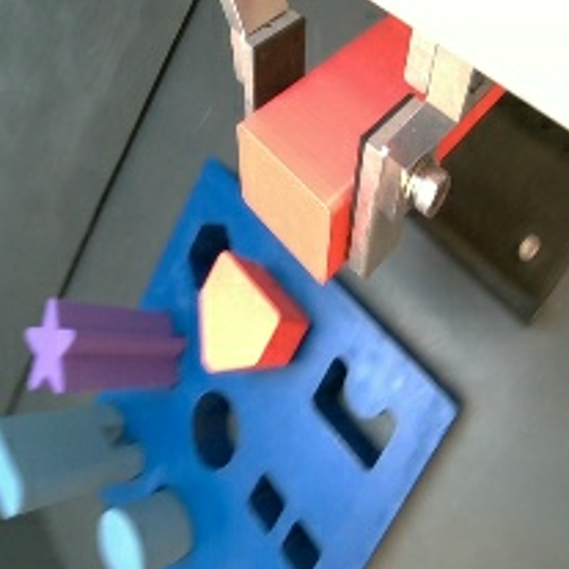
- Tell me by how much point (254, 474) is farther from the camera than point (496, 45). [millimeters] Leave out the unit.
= 232
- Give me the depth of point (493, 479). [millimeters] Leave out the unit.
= 276
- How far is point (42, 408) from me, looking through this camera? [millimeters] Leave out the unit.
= 483
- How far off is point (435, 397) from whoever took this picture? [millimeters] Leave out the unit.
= 251
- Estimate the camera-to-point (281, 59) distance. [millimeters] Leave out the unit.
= 141
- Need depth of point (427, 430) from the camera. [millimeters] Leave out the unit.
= 252
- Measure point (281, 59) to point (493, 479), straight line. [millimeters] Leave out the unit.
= 245
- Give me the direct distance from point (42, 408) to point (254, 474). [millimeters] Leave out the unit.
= 310
